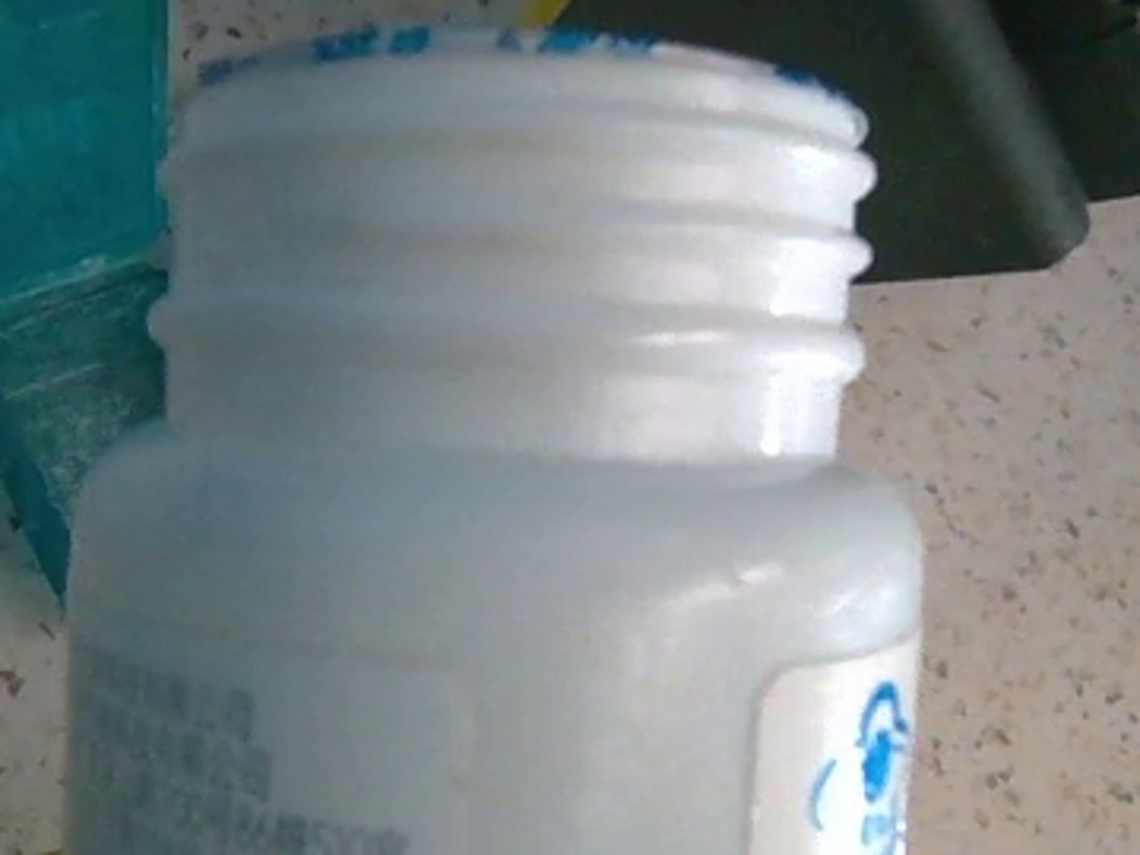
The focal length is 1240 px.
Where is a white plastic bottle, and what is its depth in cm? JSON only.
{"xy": [492, 609], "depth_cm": 5.2}
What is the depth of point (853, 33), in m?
0.110
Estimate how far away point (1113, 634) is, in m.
0.228
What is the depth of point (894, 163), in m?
0.118
